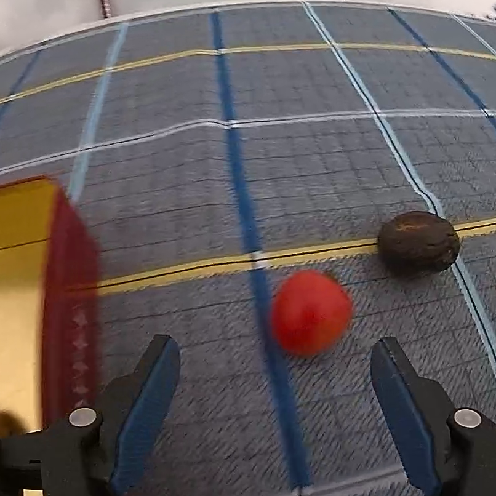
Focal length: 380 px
How wide should I open the fingers to get around the red tomato seen at <311, 306>?
33 mm
